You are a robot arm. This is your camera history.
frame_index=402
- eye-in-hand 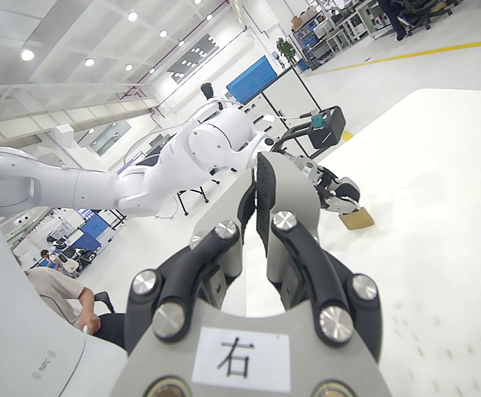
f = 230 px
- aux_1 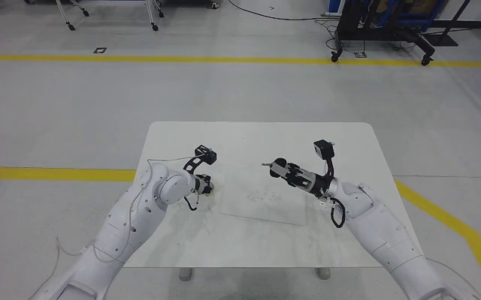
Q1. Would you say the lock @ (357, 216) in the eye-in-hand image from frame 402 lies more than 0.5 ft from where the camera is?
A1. Yes

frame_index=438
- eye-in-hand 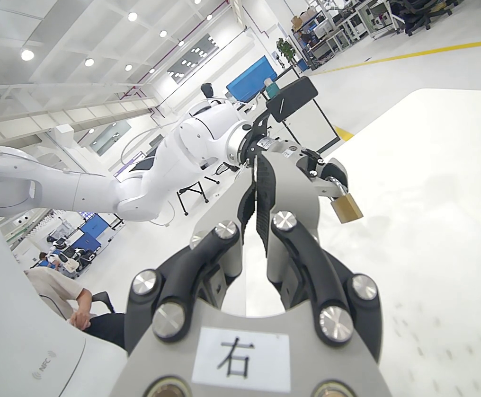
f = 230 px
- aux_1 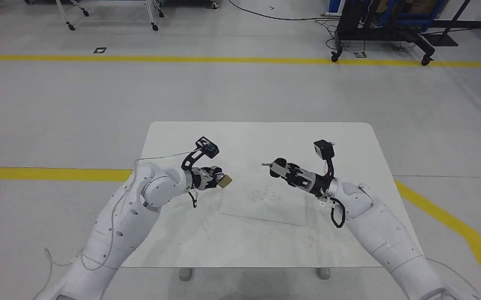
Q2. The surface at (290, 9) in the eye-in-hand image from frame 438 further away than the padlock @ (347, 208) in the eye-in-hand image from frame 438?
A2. Yes

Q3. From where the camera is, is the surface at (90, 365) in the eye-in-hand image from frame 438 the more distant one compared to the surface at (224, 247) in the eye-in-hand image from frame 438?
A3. Yes

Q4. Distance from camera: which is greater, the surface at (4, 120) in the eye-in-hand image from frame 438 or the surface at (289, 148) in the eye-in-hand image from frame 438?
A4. surface at (4, 120) in the eye-in-hand image from frame 438

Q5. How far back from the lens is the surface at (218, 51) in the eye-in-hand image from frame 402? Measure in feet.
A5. 15.4

